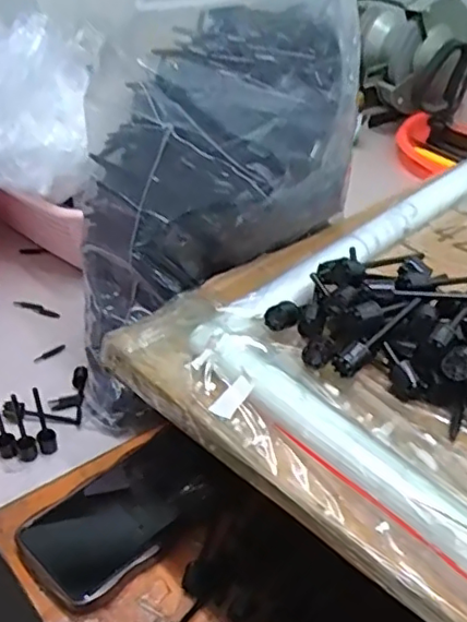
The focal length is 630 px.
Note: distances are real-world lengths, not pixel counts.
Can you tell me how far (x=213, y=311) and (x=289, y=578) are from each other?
16.6 cm

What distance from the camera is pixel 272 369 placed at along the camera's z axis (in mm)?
329

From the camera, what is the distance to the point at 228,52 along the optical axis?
450 mm

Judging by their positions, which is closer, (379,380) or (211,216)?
(379,380)

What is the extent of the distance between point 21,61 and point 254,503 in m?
0.453

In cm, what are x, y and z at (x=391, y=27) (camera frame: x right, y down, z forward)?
(22.5, -40.5, 98.8)

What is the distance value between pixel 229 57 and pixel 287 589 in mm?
348

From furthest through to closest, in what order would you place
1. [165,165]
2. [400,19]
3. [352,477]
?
[400,19], [165,165], [352,477]

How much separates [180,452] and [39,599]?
9.52 inches

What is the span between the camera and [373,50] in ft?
3.260

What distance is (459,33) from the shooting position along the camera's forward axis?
0.939 m

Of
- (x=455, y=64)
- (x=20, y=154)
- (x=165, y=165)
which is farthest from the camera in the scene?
(x=455, y=64)

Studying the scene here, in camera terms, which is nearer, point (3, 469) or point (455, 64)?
point (3, 469)

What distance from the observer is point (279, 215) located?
432 millimetres

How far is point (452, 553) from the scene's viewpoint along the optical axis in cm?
24.5

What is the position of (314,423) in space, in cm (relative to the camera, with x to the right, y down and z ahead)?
(3.8, 5.4, 30.0)

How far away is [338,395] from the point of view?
1.055 ft

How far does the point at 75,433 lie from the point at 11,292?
21.9 cm

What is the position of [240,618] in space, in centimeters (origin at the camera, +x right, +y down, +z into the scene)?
(0.5, 18.1, 35.7)

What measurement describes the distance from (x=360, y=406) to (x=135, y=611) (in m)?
0.192

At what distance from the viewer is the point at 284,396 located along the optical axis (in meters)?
0.315

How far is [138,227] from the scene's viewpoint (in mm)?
420

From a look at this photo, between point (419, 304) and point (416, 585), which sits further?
point (419, 304)
